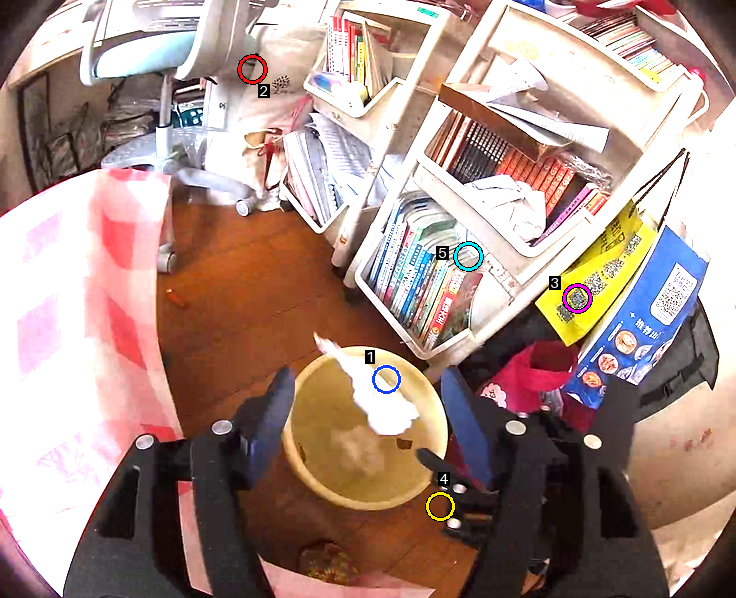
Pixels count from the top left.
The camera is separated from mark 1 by 395 mm.
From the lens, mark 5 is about 631 mm away.
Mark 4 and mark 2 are 1111 mm apart.
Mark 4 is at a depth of 486 mm.
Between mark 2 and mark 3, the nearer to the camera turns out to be mark 3.
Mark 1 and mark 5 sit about 381 mm from each other.
